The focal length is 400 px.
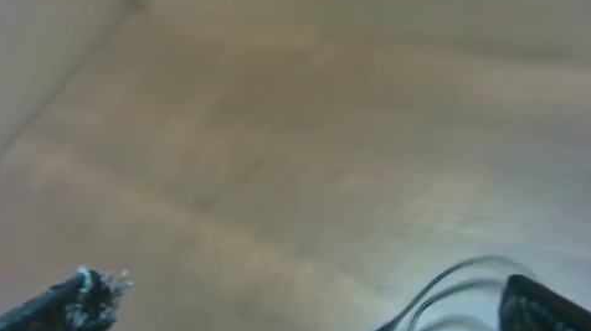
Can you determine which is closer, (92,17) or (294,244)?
(294,244)

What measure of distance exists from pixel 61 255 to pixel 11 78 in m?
0.397

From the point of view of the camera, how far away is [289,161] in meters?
0.579

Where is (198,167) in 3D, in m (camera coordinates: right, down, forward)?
(-0.149, 0.003, 0.629)

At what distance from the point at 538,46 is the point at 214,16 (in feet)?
1.931

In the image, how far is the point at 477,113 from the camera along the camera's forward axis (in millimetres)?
523

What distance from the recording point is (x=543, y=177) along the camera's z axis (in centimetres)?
45.4

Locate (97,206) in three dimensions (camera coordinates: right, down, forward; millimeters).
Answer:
(-314, 65, 653)

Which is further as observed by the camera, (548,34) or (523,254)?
(548,34)

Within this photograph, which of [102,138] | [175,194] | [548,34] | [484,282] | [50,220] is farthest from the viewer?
[102,138]

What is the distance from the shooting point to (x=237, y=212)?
56.3 cm

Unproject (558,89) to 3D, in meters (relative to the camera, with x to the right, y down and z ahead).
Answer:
(0.341, -0.098, 0.502)

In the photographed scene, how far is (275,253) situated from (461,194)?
0.785 ft

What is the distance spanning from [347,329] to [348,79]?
0.362m

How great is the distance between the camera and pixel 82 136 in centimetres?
75.7

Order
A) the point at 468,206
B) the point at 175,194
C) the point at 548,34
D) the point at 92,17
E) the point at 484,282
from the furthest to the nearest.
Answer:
the point at 92,17 → the point at 175,194 → the point at 548,34 → the point at 468,206 → the point at 484,282

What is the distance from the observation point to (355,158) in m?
0.548

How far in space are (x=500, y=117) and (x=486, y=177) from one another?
93 mm

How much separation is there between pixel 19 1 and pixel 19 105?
19.9 centimetres

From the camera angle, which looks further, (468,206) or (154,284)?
(154,284)

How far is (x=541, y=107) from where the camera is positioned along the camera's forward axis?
1.633 feet

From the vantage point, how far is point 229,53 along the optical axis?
75.0 cm

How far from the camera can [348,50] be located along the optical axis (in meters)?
0.658
